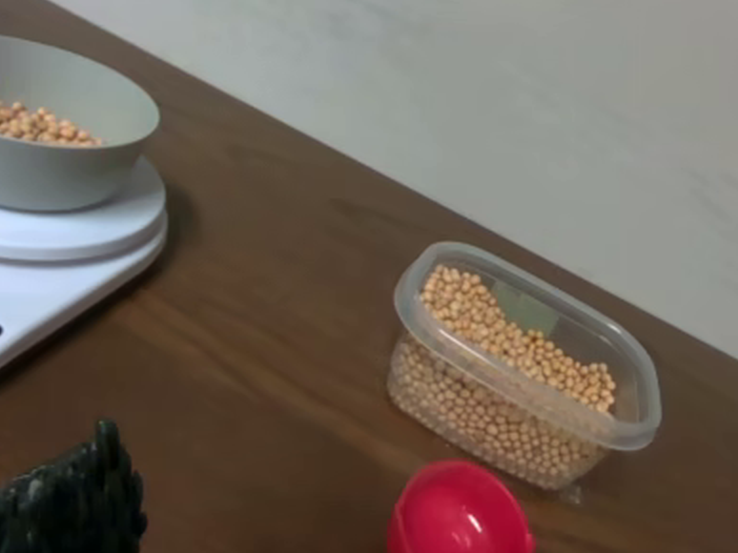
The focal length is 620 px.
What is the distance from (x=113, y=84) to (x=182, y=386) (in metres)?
0.184

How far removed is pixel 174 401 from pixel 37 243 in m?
0.101

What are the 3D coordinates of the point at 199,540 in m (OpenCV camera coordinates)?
(-0.068, 0.108, 0.262)

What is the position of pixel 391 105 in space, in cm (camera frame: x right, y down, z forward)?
(2.4, -16.7, 60.1)

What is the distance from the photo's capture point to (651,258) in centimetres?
59.2

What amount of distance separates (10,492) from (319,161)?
54.2 cm

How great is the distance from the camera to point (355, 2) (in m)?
0.569

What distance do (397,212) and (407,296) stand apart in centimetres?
25.6

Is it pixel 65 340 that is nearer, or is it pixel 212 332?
pixel 65 340

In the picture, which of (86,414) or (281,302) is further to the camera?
(281,302)

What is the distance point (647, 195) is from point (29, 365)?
51.3cm

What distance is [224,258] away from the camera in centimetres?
42.4

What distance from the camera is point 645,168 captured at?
0.557 m

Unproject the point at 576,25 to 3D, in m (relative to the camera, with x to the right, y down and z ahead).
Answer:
(0.183, -0.221, 0.523)

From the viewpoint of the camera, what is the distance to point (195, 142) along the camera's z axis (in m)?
0.544

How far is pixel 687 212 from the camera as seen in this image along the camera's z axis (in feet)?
1.845

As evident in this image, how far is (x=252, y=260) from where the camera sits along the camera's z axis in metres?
0.433

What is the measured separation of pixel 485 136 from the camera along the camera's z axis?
1.930 ft

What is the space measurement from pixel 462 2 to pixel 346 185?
0.195m

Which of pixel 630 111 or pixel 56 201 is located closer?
pixel 56 201

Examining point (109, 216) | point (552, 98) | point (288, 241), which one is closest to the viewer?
point (109, 216)

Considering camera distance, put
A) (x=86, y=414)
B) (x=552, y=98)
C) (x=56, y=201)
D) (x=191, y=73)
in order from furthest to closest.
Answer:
1. (x=191, y=73)
2. (x=552, y=98)
3. (x=56, y=201)
4. (x=86, y=414)

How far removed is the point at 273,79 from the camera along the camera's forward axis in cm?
62.5
